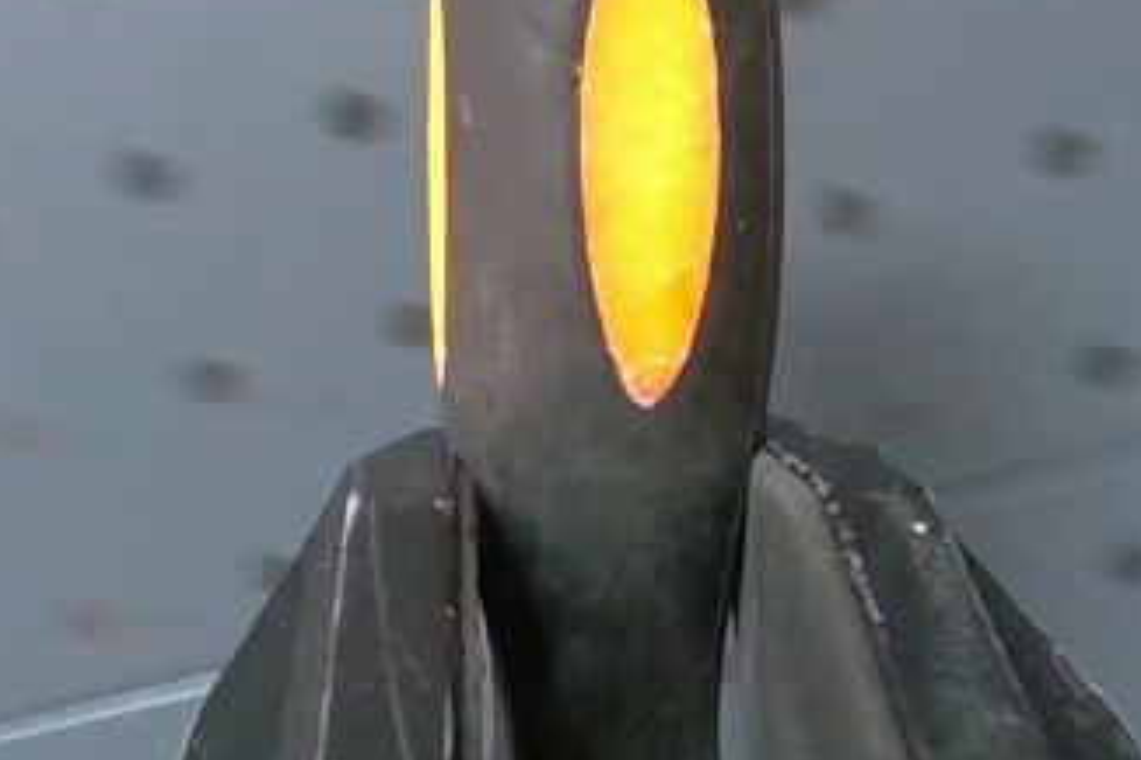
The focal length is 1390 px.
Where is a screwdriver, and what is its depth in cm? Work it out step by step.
Position in the image: (607, 40)
Edge pixels: (446, 425), (761, 425)
Apparent span = 761 - 446 = 315 px
Real span ~ 2.1 cm
Distance = focal length * real span / apparent span = 1390 * 2.1 / 315 = 9.3 cm
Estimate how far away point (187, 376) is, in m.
0.154
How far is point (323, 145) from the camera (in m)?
0.147
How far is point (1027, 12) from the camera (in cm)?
14.0
